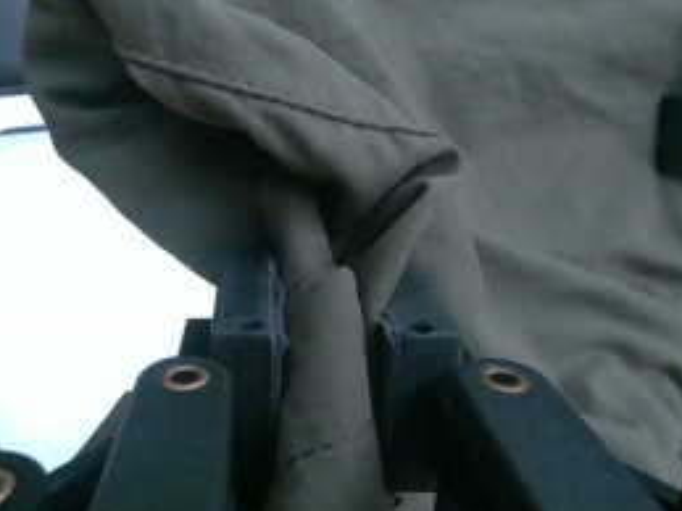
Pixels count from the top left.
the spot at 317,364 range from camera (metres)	0.084
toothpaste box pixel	Not visible.
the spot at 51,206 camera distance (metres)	0.298
